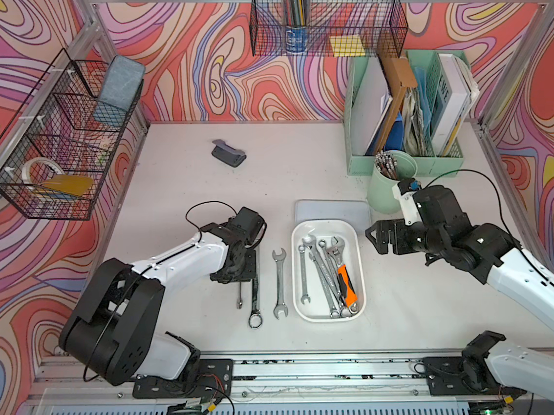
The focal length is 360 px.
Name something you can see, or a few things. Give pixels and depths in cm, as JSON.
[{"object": "large silver 19 wrench", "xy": [310, 242], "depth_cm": 93.6}, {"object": "green file organizer", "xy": [421, 102], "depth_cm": 94.5}, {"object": "blue pencil tube", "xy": [296, 2], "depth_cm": 77.0}, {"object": "tape roll", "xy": [25, 172], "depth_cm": 66.8}, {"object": "yellow sticky notes", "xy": [351, 44], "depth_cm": 92.7}, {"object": "grey sponge block", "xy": [124, 77], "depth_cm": 82.3}]
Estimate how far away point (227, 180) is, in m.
1.084
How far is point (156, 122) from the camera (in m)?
1.255
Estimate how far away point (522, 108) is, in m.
1.076
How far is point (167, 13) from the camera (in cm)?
96.8
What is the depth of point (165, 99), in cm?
119.3
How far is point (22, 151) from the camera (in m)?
0.678
